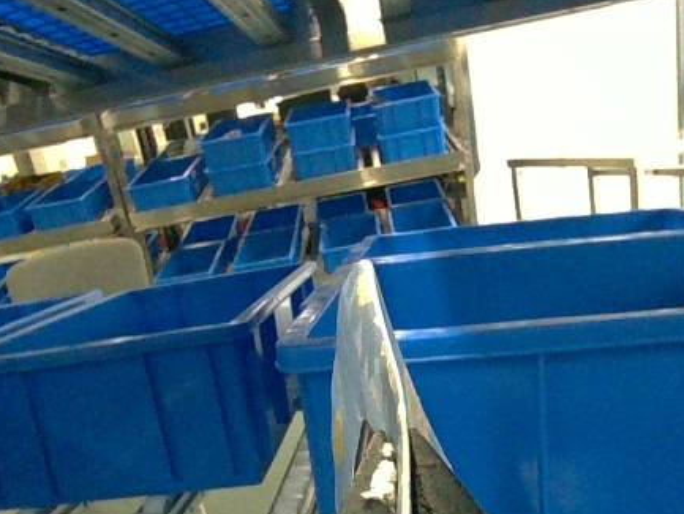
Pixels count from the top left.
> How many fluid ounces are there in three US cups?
Three US cups equal 24 US fluid ounces.
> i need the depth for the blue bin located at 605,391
32.7 centimeters.
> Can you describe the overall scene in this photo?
The photo shows a storage area with metal shelving that holds many plastic containers, some of them stacked. Two large blue containers fill much of the foreground, with part of a gripper in front of them. A very bright area, with a metal railing in front of it, is visible at the upper right.
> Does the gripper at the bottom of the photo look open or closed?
It looks closed.
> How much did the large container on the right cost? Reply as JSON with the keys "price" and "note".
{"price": null, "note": "The photo doesn't show what the container cost, so I can't tell."}
